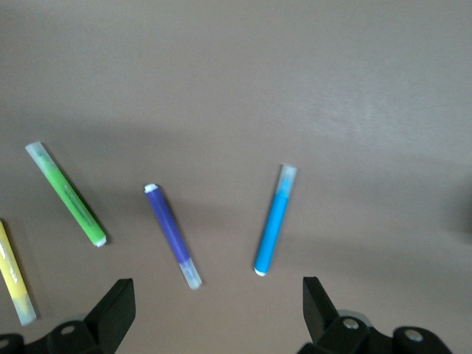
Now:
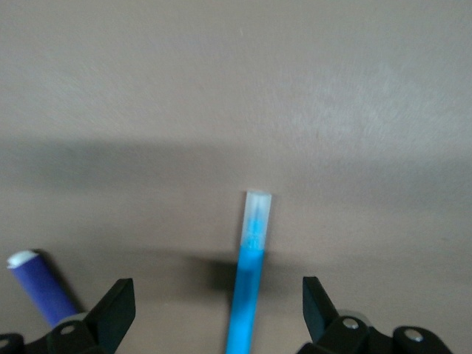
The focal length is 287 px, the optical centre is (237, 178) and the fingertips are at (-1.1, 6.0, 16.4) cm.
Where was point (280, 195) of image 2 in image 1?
[301, 169]
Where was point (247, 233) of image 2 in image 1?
[280, 187]
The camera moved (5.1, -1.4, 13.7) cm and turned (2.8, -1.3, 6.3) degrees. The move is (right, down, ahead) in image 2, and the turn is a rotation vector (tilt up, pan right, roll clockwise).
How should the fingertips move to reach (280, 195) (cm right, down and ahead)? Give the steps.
In image 1: (301, 169)
Lens distortion: small
Corrected for the turn = (301, 169) rotated by (-2.8, 1.3, -6.3) degrees = (307, 176)
Parallax in x = 307 - 280 = 27 px
Pixels from centre = 307 - 237 = 70 px
Depth = (focal length * move right - pixels from centre * move ahead) / parallax = (287 * 5.1 - 70 * 13.7) / 27 = (1463.7 - 959) / 27 = 504.7 / 27 = 18.7 cm
Right of the camera = (x - centre x) * depth / focal length = (280 - 237) * 18.7 / 287 = 2.8 cm
Down from the camera = (y - centre y) * depth / focal length = (195 - 178) * 18.7 / 287 = 1.1 cm
From the fingertips = (right, down, depth) - fingertips = (2.8, 1.1, 18.7) - (-1.1, 6.0, 16.4) = (3.9, -4.9, 2.3) cm
Between the fingers? no
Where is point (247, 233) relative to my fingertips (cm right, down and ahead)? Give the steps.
In image 1: (280, 187)
Lens distortion: small
Corrected for the turn = (280, 187) rotated by (-2.8, 1.3, -6.3) degrees = (288, 196)
Parallax in x = 288 - 247 = 41 px
Pixels from centre = 288 - 237 = 51 px
Depth = (focal length * move right - pixels from centre * move ahead) / parallax = (287 * 5.1 - 51 * 13.7) / 41 = (1463.7 - 698.7) / 41 = 765 / 41 = 18.7 cm
Right of the camera = (x - centre x) * depth / focal length = (247 - 237) * 18.7 / 287 = 0.7 cm
Down from the camera = (y - centre y) * depth / focal length = (233 - 178) * 18.7 / 287 = 3.6 cm
From the fingertips = (right, down, depth) - fingertips = (0.7, 3.6, 18.7) - (-1.1, 6.0, 16.4) = (1.8, -2.4, 2.3) cm
Between the fingers? no
